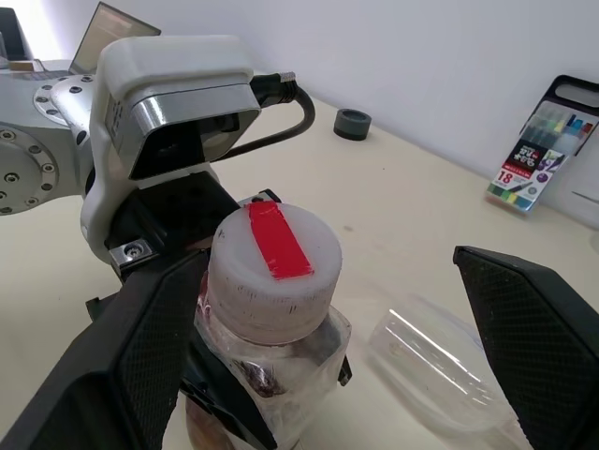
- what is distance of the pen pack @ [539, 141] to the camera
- 533 mm.
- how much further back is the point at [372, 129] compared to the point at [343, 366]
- 575 mm.
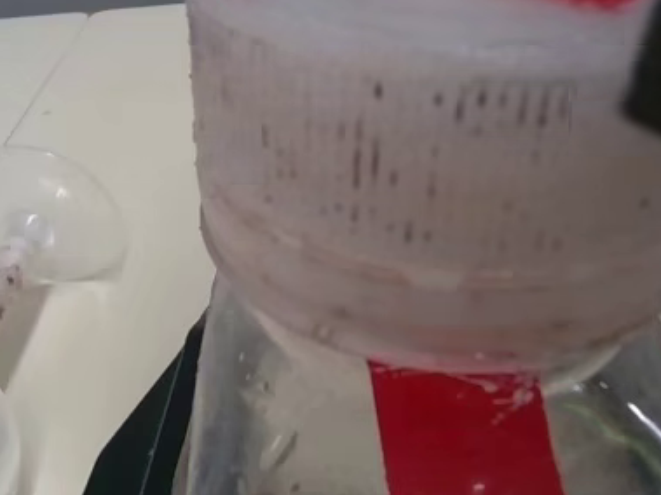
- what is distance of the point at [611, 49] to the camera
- 62 mm.
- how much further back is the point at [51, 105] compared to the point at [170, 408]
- 415 mm.
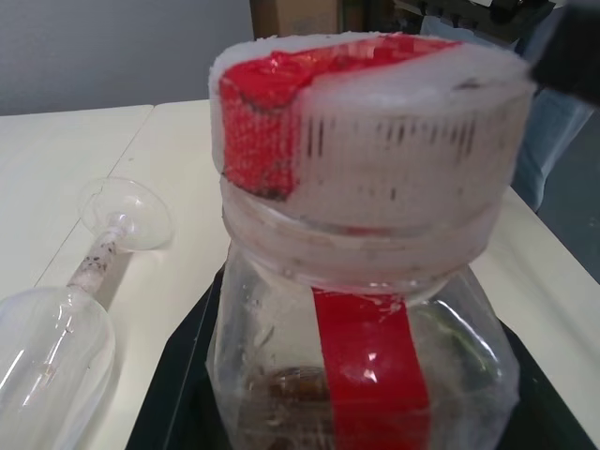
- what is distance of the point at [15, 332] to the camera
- 241 mm.
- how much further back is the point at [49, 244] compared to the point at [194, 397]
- 277 mm.
